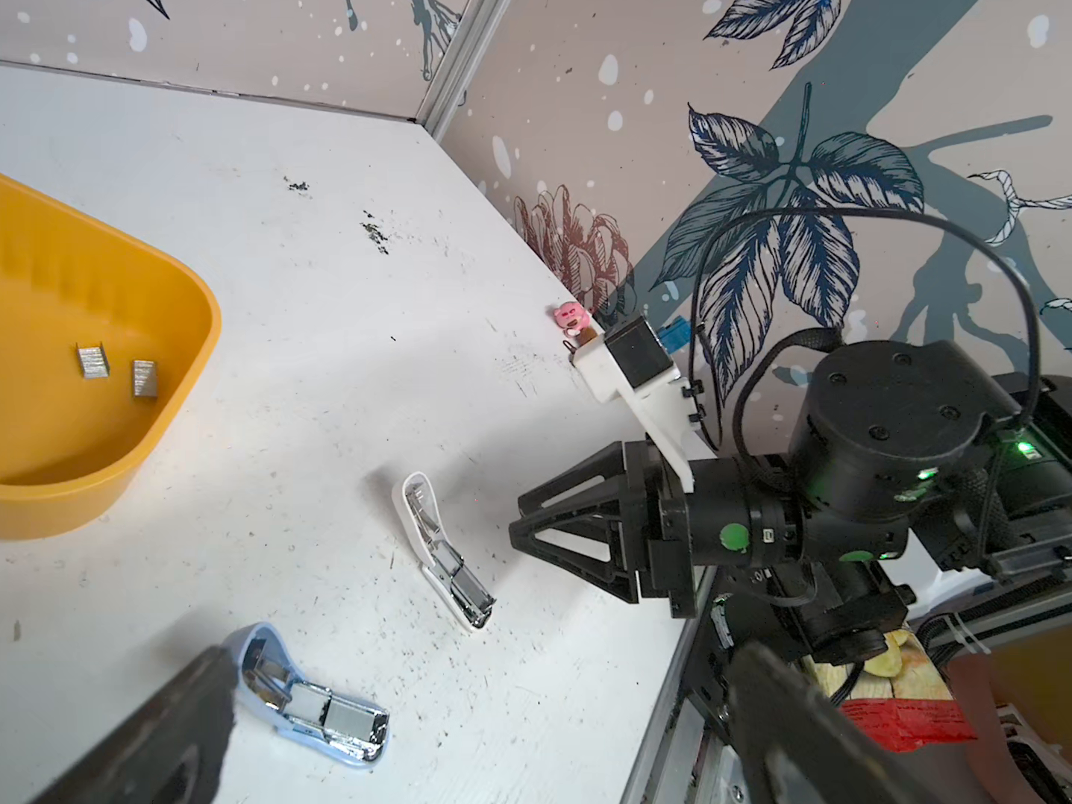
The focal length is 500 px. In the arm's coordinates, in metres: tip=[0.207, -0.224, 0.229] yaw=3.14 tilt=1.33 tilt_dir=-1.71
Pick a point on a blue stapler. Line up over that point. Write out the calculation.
Blue stapler: pixel (315, 708)
Going straight down, the gripper lands: below the picture
Gap right in the picture ≈ 0.023 m
Gap up in the picture ≈ 0.049 m
Picture right, in the arm's axes = (cos(yaw), sin(yaw)) = (cos(3.14), sin(3.14)) = (-1.000, 0.002)
Picture up, in the arm's axes = (-sin(yaw), cos(yaw)) = (-0.002, -1.000)
Move = gap right × picture right + gap up × picture up = 0.023 × (-1.000, 0.002) + 0.049 × (-0.002, -1.000) = (-0.023, -0.049) m
Target = tip + move = (0.207, -0.224) + (-0.023, -0.049) = (0.184, -0.273) m
Length of the move = √((-0.023)² + (-0.049)²) = 0.054 m
Lined up to begin with (within 0.02 m)? 0.054 ≥ 0.02, so no
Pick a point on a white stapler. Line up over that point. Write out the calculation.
White stapler: pixel (442, 557)
Going straight down, the gripper lands: below the picture
Gap right in the picture ≈ 0.089 m
Gap up in the picture ≈ 0.144 m
Picture right, in the arm's axes = (cos(yaw), sin(yaw)) = (cos(3.14), sin(3.14)) = (-1.000, 0.002)
Picture up, in the arm's axes = (-sin(yaw), cos(yaw)) = (-0.002, -1.000)
Move = gap right × picture right + gap up × picture up = 0.089 × (-1.000, 0.002) + 0.144 × (-0.002, -1.000) = (-0.089, -0.144) m
Target = tip + move = (0.207, -0.224) + (-0.089, -0.144) = (0.118, -0.368) m
Length of the move = √((-0.089)² + (-0.144)²) = 0.169 m
Lined up to begin with (within 0.02 m)? 0.169 ≥ 0.02, so no
